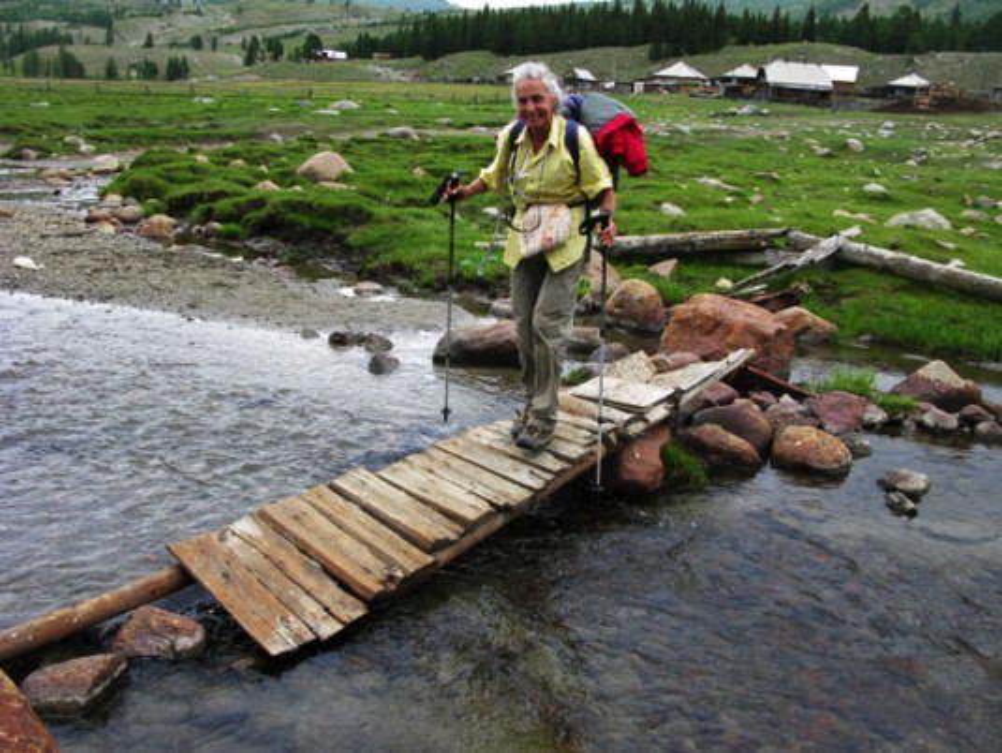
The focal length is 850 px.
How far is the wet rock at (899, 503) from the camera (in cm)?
957.0
